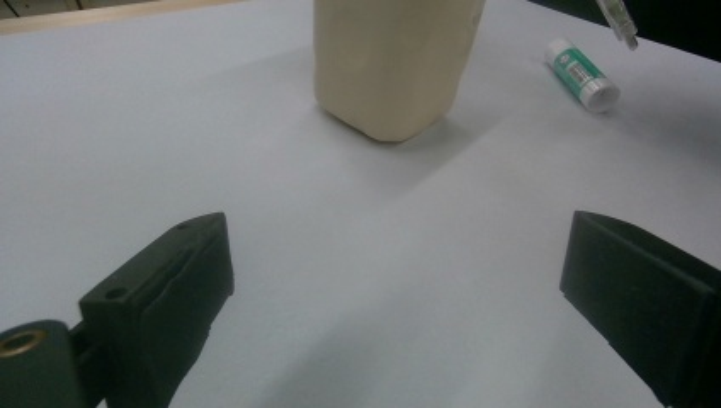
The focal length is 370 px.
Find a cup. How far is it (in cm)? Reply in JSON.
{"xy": [391, 65], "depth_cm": 19.7}
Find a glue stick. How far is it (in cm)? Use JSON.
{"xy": [582, 75], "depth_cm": 31.6}
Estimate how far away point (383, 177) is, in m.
0.221
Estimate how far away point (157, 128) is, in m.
0.231
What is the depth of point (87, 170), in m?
0.199
